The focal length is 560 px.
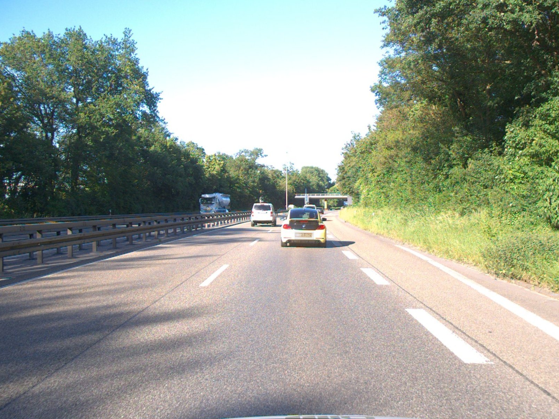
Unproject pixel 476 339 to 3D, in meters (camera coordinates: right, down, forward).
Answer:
(2.35, 1.48, 6.67)

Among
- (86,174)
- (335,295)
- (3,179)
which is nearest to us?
(335,295)

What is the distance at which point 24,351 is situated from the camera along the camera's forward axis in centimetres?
595

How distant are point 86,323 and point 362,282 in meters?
5.93

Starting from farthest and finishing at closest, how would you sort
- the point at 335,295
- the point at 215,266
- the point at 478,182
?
the point at 478,182
the point at 215,266
the point at 335,295

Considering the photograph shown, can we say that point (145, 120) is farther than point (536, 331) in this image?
Yes

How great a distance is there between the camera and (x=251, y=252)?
61.6ft

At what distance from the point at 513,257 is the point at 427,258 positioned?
192 inches

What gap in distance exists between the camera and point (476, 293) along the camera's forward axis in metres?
10.3

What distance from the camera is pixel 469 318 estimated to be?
26.2ft

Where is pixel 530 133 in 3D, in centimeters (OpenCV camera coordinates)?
(898, -259, 1986)

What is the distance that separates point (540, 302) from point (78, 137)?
182 ft

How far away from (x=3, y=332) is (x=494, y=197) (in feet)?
69.5

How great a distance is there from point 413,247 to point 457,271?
29.0 ft

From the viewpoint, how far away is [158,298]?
946cm

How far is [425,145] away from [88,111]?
115 feet

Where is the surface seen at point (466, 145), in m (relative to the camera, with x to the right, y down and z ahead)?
(10.08, -3.31, 30.05)

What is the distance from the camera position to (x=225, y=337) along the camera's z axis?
6.69 meters

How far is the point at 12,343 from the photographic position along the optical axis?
6284 millimetres

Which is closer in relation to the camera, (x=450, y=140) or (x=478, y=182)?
(x=478, y=182)

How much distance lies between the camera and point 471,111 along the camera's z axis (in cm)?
3034

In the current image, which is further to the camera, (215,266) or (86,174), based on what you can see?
(86,174)

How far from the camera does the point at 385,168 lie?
49431mm
